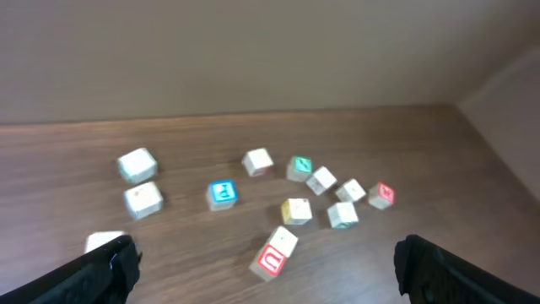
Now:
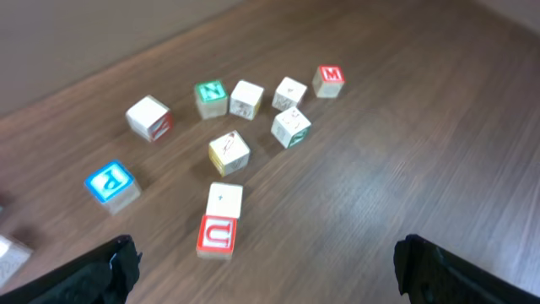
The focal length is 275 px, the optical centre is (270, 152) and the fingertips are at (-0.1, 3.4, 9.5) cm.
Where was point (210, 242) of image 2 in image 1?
[265, 263]
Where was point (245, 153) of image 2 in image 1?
[308, 217]
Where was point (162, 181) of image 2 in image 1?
[246, 206]
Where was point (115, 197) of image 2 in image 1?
[222, 202]
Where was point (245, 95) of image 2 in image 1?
[322, 177]
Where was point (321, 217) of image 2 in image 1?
[335, 288]
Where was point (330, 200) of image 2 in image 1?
[346, 281]
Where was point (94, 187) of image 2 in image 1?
[214, 190]
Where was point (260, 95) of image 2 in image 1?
[332, 183]
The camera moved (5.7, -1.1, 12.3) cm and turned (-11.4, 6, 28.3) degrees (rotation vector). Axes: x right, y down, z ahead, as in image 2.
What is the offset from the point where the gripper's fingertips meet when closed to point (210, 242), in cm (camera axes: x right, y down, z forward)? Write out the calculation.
In image 1: (265, 263)
Lens distortion: small
Corrected for the turn = (265, 263) rotated by (11.4, -6, -28.3) degrees = (276, 202)
Disparity in x = 276 - 210 = 66 px
Pixels from centre = 276 - 270 = 6 px
Depth = (focal length * move right - pixels from centre * move ahead) / disparity = (275 * 5.7 - 6 * 12.3) / 66 = (1567.5 - 73.8) / 66 = 1493.7 / 66 = 22.6 cm
Right of the camera = (x - centre x) * depth / focal length = (210 - 270) * 22.6 / 275 = -4.9 cm
Down from the camera = (y - centre y) * depth / focal length = (242 - 152) * 22.6 / 275 = 7.4 cm
From the fingertips = (right, down, depth) - fingertips = (-4.9, 7.4, 22.6) - (-0.1, 3.4, 9.5) = (-4.8, 4.0, 13.1) cm
Between the fingers? no
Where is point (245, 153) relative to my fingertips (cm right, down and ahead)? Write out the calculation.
In image 1: (308, 217)
Lens distortion: small
Corrected for the turn = (308, 217) rotated by (11.4, -6, -28.3) degrees = (292, 145)
Disparity in x = 292 - 245 = 47 px
Pixels from centre = 292 - 270 = 22 px
Depth = (focal length * move right - pixels from centre * move ahead) / disparity = (275 * 5.7 - 22 * 12.3) / 47 = (1567.5 - 270.6) / 47 = 1296.9 / 47 = 27.6 cm
Right of the camera = (x - centre x) * depth / focal length = (245 - 270) * 27.6 / 275 = -2.5 cm
Down from the camera = (y - centre y) * depth / focal length = (153 - 152) * 27.6 / 275 = 0.1 cm
From the fingertips = (right, down, depth) - fingertips = (-2.5, 0.1, 27.6) - (-0.1, 3.4, 9.5) = (-2.4, -3.3, 18.1) cm
Between the fingers? no
